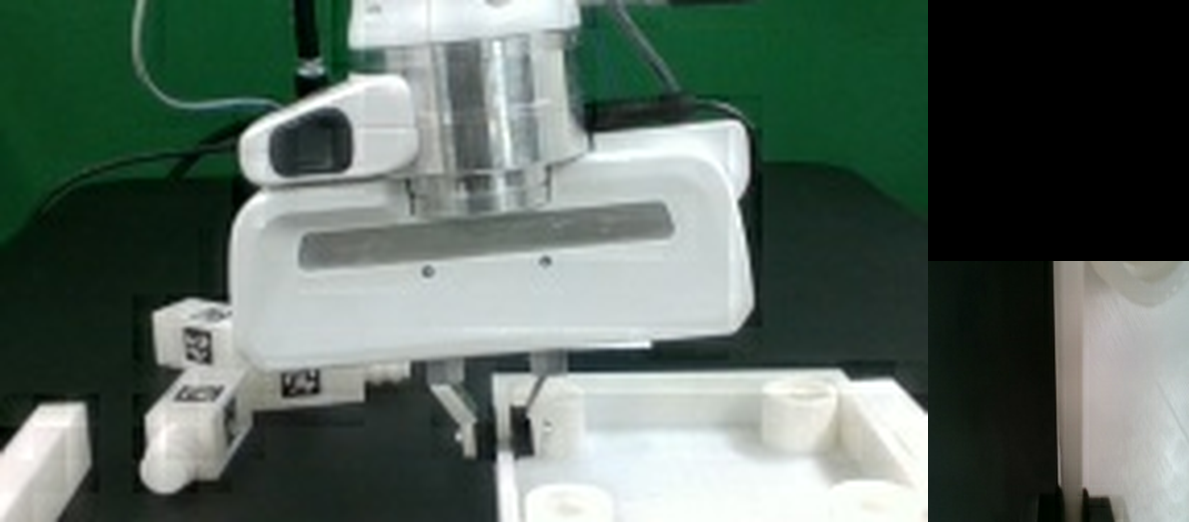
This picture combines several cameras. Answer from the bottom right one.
What's the depth to the spot at x=968, y=307, in centimetres? Roughly is fine. Leave out the unit.
=> 9
Length of the straight line joining the spot at x=1186, y=284 and the spot at x=1095, y=492, in centimetres? Roughly is fine. Leave out the unit.
=> 7
What is the distance between the camera and the spot at x=1095, y=492, in centimetres? Roughly is fine. Leave out the unit.
=> 11
depth of the spot at x=1186, y=284
(Unit: centimetres) Roughly is fine. Leave out the unit.
=> 9
I'd like the distance from the camera to the spot at x=1028, y=293. (Unit: centimetres) Roughly is fine. Leave out the unit.
=> 9
depth from camera for the spot at x=971, y=491
(Unit: centimetres) Roughly is fine. Leave out the unit.
=> 11
